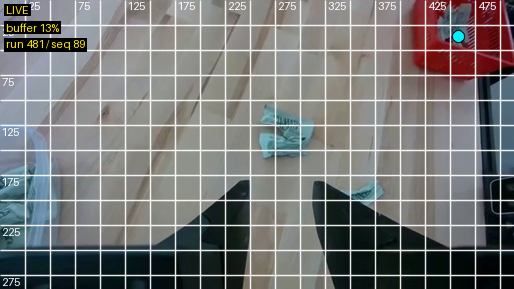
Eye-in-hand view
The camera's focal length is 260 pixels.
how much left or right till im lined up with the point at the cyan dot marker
It's 29.2 cm to the right.

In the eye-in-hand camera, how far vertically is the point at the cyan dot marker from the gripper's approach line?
8.0 cm up relative to the gripper axis.

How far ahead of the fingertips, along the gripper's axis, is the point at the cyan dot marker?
33.1 cm along the approach axis.

